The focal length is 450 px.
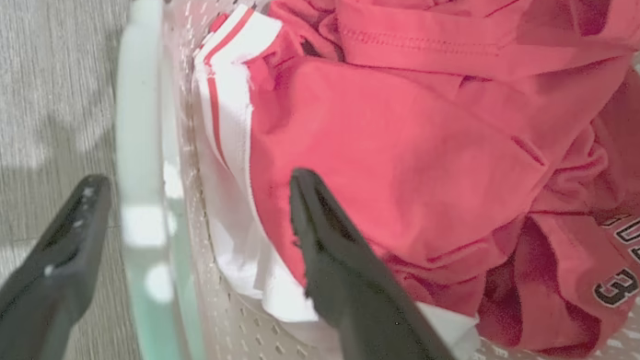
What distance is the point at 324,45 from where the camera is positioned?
22.5 cm

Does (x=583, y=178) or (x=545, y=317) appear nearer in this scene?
(x=545, y=317)

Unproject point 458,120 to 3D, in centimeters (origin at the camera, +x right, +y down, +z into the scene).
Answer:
(6.5, -3.0, 23.8)

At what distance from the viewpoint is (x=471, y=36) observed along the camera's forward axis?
229 mm

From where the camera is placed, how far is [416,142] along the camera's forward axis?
0.235 metres

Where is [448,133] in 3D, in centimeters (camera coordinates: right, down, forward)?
(6.1, -2.3, 23.8)

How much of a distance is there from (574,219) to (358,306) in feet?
0.811

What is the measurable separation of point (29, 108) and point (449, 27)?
0.234m

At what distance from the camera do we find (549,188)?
0.925 feet

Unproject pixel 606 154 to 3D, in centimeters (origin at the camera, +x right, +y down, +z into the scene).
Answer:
(15.6, -1.6, 28.8)

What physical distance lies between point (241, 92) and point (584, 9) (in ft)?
0.533

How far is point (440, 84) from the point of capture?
0.238 meters

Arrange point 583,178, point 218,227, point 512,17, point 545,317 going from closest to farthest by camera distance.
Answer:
point 218,227, point 512,17, point 545,317, point 583,178

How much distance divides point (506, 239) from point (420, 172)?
65 millimetres

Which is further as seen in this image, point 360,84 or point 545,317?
point 545,317

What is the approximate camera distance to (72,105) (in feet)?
0.811

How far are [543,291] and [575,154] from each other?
3.01 inches

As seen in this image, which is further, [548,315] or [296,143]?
[548,315]

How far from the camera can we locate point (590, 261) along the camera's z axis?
0.896ft

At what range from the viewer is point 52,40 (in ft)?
0.791

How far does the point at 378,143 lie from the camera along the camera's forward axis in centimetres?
22.9

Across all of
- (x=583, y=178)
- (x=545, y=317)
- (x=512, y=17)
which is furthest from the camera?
(x=583, y=178)

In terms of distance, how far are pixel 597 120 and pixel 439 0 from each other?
0.418 feet
